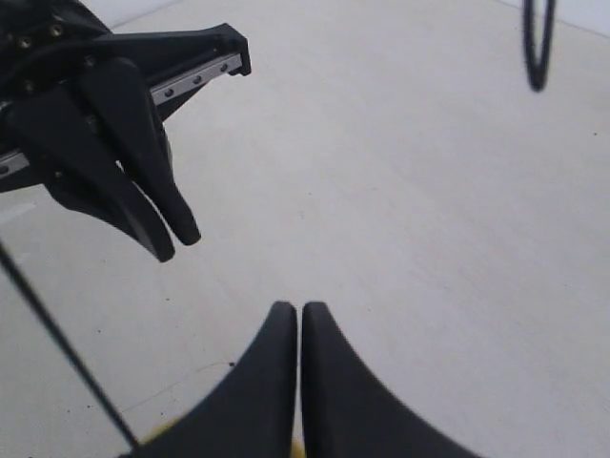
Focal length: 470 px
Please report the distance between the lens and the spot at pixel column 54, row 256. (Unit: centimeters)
42.6 centimeters
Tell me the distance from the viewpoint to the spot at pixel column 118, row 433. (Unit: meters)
0.297 meters
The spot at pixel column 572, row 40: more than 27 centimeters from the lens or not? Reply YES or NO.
YES
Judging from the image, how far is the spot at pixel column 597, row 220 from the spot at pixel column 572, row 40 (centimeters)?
26.3 centimeters
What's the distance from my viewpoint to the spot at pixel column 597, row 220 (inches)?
13.3 inches
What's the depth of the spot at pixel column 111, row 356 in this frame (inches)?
13.3 inches
